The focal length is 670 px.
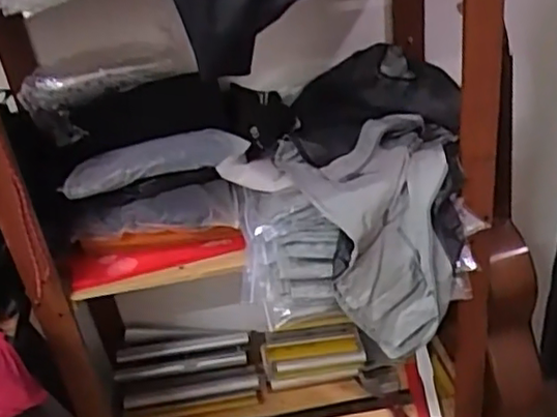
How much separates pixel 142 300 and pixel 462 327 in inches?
30.97

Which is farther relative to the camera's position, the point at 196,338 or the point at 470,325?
the point at 196,338

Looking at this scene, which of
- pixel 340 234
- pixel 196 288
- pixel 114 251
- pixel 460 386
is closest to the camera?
pixel 340 234

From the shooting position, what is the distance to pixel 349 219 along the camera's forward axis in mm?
1056

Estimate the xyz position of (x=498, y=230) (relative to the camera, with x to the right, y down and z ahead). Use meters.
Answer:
(0.430, 0.042, 1.339)

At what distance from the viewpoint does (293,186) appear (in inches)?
45.36

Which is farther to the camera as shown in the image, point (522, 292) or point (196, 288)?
point (196, 288)

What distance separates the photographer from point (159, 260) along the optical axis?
1.23m

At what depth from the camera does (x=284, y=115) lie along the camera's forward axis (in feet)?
4.39

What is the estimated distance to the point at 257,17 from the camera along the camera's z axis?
924 mm

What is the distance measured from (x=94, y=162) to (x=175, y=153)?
0.453 ft

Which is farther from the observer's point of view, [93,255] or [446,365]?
[446,365]

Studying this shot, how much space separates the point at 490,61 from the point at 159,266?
2.171 feet

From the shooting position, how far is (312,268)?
1087 millimetres

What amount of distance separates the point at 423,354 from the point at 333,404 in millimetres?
246

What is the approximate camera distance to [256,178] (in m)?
1.19

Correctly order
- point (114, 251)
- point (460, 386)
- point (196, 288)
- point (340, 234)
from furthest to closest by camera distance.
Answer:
1. point (196, 288)
2. point (460, 386)
3. point (114, 251)
4. point (340, 234)

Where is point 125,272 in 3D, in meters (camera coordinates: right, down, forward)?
(-0.270, 0.113, 1.185)

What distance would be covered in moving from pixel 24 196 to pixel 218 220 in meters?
0.32

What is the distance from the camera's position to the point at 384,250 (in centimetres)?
111.2

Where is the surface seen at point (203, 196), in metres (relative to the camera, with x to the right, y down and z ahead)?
(-0.136, -0.023, 1.214)

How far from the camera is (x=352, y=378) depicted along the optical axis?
62.78 inches

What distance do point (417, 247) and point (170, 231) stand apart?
42.6 centimetres
